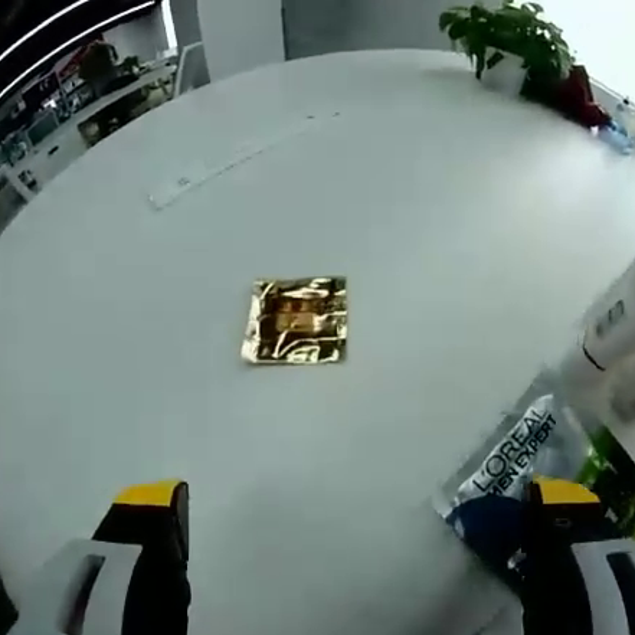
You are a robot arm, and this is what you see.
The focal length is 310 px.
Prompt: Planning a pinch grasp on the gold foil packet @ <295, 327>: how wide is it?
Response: 2.5 inches

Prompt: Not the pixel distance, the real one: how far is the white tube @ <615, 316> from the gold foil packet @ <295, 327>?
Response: 7.5 inches

